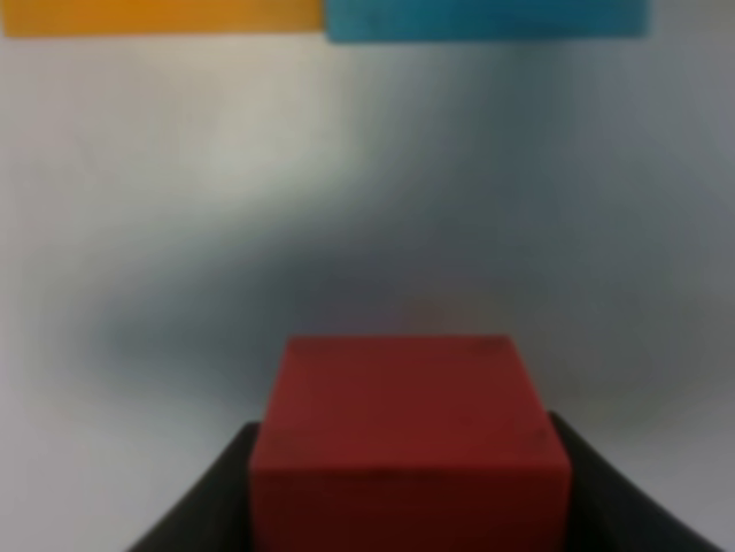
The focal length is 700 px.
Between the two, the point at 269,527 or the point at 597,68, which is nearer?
the point at 269,527

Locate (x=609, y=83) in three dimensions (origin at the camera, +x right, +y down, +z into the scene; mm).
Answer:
(42, -34, 125)

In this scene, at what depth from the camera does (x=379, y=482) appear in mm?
94

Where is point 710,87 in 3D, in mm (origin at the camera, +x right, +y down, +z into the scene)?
(60, -33, 125)

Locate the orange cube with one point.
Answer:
(160, 13)

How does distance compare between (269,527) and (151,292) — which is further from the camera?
(151,292)

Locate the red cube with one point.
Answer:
[410,442]

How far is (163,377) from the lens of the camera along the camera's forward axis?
14.4cm

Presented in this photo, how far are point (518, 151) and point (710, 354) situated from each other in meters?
0.056

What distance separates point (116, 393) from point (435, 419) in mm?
74

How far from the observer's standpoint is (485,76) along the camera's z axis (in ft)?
0.412

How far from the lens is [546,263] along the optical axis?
13.5 cm

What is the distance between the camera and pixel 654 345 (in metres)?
0.139

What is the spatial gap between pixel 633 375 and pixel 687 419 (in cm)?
1.5

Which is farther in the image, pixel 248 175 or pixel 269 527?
pixel 248 175

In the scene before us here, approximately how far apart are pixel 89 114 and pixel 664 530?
0.381 feet

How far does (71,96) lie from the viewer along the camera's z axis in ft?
0.422

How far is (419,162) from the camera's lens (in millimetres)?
130

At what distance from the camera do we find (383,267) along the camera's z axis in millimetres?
136
